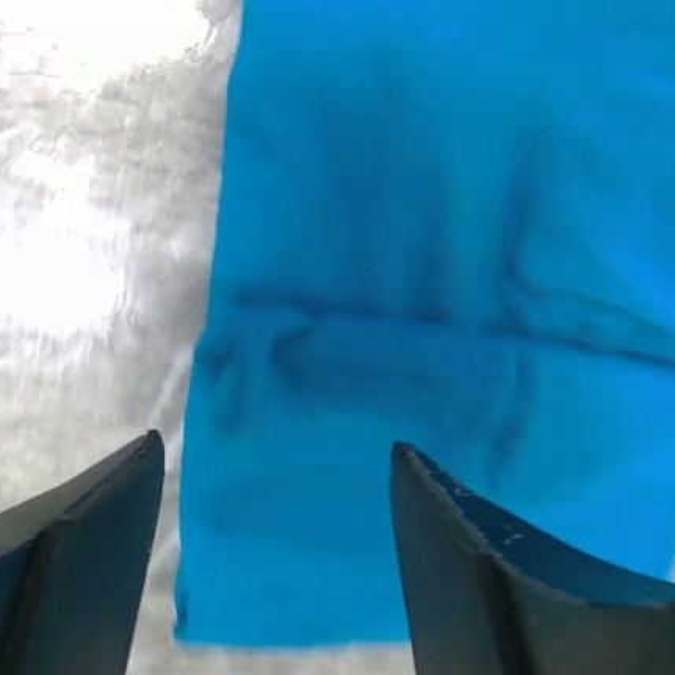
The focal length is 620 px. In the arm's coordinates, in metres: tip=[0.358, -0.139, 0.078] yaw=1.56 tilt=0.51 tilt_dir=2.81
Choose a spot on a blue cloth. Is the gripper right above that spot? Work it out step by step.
Blue cloth: pixel (509, 215)
Where the gripper would land: (251, 357)
Gap right in the image ≈ 0.084 m
Gap up in the image ≈ 0.047 m
Image right, in the arm's axes = (cos(yaw), sin(yaw)) = (cos(1.56), sin(1.56)) = (0.011, 1.000)
Image up, in the arm's axes = (-sin(yaw), cos(yaw)) = (-1.000, 0.011)
Move = gap right · image right + gap up · image up = 0.084 · (0.011, 1.000) + 0.047 · (-1.000, 0.011) = (-0.046, 0.085) m
Target = tip + move = (0.358, -0.139) + (-0.046, 0.085) = (0.312, -0.054) m
Distance to move = √((-0.046)² + 0.085²) = 0.097 m
Lined up (within 0.02 m)? 0.097 ≥ 0.02, so no
